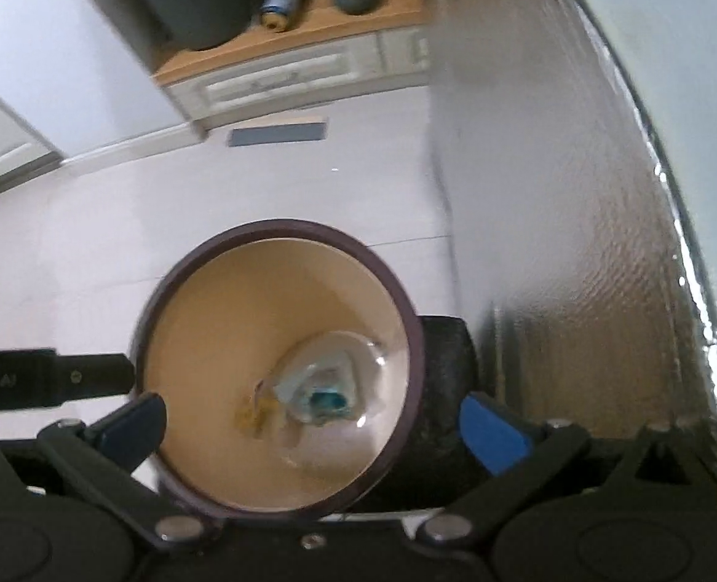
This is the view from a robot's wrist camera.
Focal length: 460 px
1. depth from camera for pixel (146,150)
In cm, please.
106.9 centimeters
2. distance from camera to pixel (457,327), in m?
0.571 meters
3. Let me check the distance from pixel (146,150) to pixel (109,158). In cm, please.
12.0 centimeters
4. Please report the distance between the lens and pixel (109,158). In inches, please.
42.3 inches
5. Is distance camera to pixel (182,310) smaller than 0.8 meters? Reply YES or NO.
YES
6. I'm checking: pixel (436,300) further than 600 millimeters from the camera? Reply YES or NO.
YES
